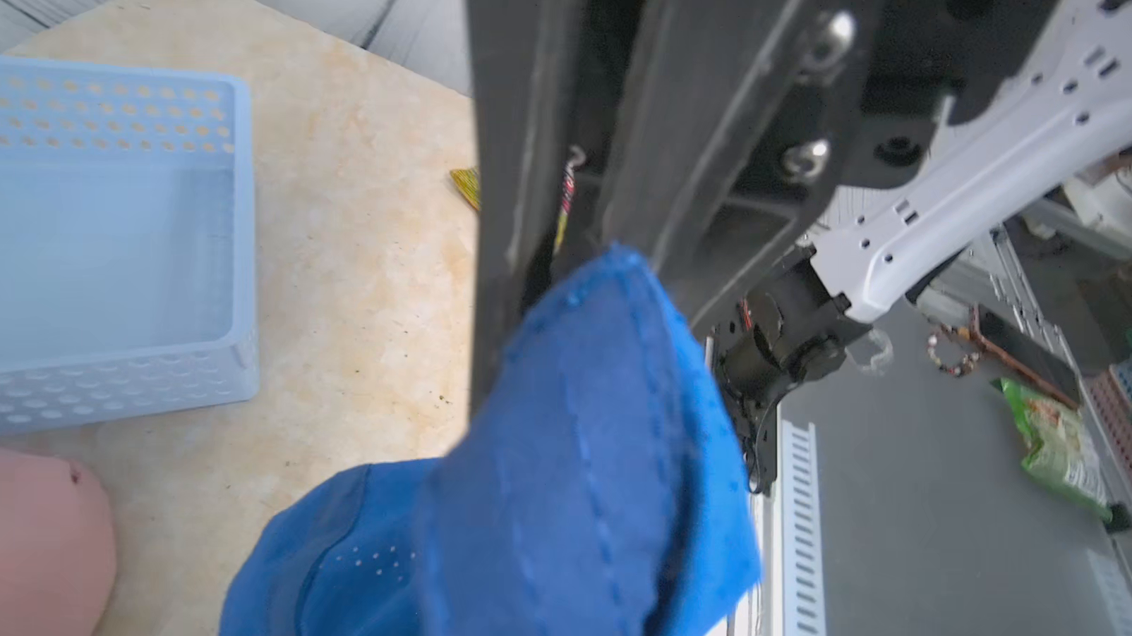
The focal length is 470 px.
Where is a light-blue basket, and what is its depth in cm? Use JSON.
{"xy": [70, 192], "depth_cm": 37.0}
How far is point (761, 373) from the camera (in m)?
0.41
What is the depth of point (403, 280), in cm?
42.8
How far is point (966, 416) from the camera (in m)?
0.56
